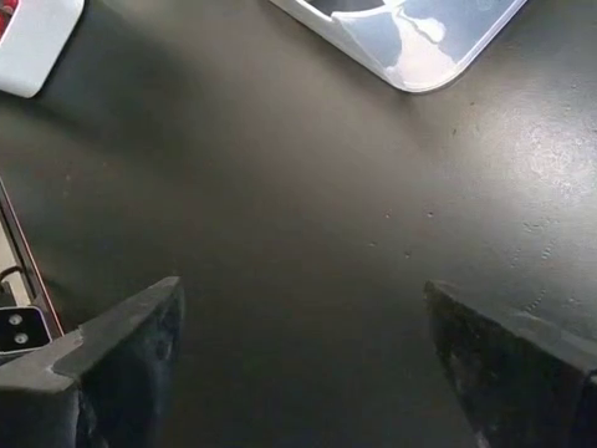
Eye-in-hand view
Kindly provide the distance between point column 519, row 215 and point column 521, row 196. I need it in centimeters. Digits only.
0.9
Depth reading at point column 259, row 196, in centimeters? Digits only.
25.2
Figure out the depth difference between point column 289, row 407 and the closer point column 468, row 311
I need it in centimeters. Digits only.
13.0
